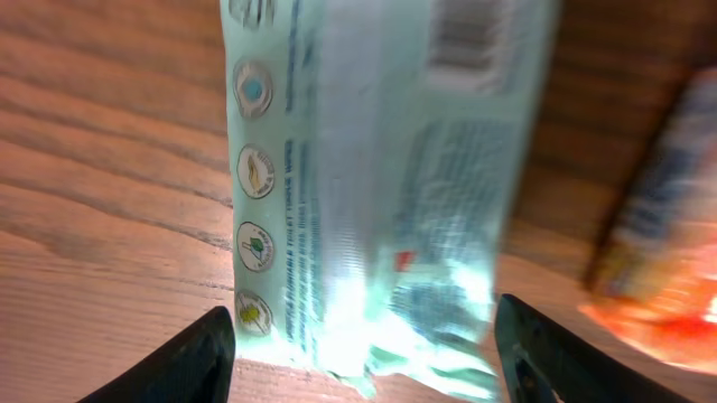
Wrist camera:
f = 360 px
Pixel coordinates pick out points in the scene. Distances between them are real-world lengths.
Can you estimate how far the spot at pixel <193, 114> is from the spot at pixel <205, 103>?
My estimate is 0.5 centimetres.

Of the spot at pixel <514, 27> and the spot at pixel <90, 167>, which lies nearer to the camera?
the spot at pixel <514, 27>

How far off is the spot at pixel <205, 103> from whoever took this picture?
Around 10.5 centimetres.

